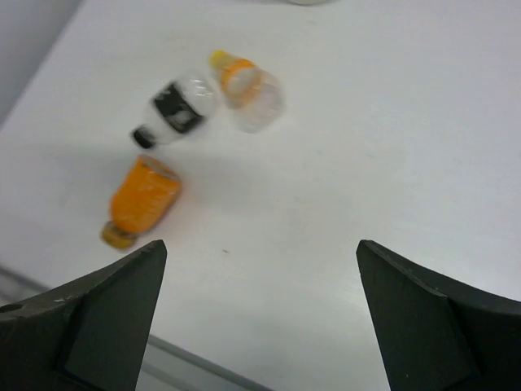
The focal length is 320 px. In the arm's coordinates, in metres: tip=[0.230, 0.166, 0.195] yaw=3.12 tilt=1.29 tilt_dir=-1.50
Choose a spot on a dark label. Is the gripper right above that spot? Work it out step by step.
Dark label: pixel (174, 109)
Going straight down, the gripper lands at: (323, 302)
Gap right in the image ≈ -0.174 m
Gap up in the image ≈ 0.253 m
Image right, in the arm's axes = (cos(yaw), sin(yaw)) = (cos(3.12), sin(3.12)) = (-1.000, 0.022)
Image up, in the arm's axes = (-sin(yaw), cos(yaw)) = (-0.022, -1.000)
Move = gap right × image right + gap up × image up = -0.174 × (-1.000, 0.022) + 0.253 × (-0.022, -1.000) = (0.168, -0.257) m
New position = tip + move = (0.230, 0.166) + (0.168, -0.257) = (0.398, -0.091) m
Distance to move = √(0.168² + (-0.257)²) = 0.307 m
Lined up (within 0.02 m)? 0.307 ≥ 0.02, so no
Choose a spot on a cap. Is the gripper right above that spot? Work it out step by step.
Cap: pixel (116, 238)
Going straight down, the gripper lands at: (323, 302)
Gap right in the image ≈ -0.242 m
Gap up in the image ≈ 0.082 m
Image right, in the arm's axes = (cos(yaw), sin(yaw)) = (cos(3.12), sin(3.12)) = (-1.000, 0.022)
Image up, in the arm's axes = (-sin(yaw), cos(yaw)) = (-0.022, -1.000)
Move = gap right × image right + gap up × image up = -0.242 × (-1.000, 0.022) + 0.082 × (-0.022, -1.000) = (0.240, -0.087) m
New position = tip + move = (0.230, 0.166) + (0.240, -0.087) = (0.470, 0.079) m
Distance to move = √(0.240² + (-0.087)²) = 0.255 m
Lined up (within 0.02 m)? 0.255 ≥ 0.02, so no
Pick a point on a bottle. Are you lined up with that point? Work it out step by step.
Bottle: pixel (149, 191)
Going straight down, the gripper lands at: (323, 302)
Gap right in the image ≈ -0.184 m
Gap up in the image ≈ 0.126 m
Image right, in the arm's axes = (cos(yaw), sin(yaw)) = (cos(3.12), sin(3.12)) = (-1.000, 0.022)
Image up, in the arm's axes = (-sin(yaw), cos(yaw)) = (-0.022, -1.000)
Move = gap right × image right + gap up × image up = -0.184 × (-1.000, 0.022) + 0.126 × (-0.022, -1.000) = (0.181, -0.130) m
New position = tip + move = (0.230, 0.166) + (0.181, -0.130) = (0.411, 0.036) m
Distance to move = √(0.181² + (-0.130)²) = 0.223 m
Lined up (within 0.02 m)? 0.223 ≥ 0.02, so no
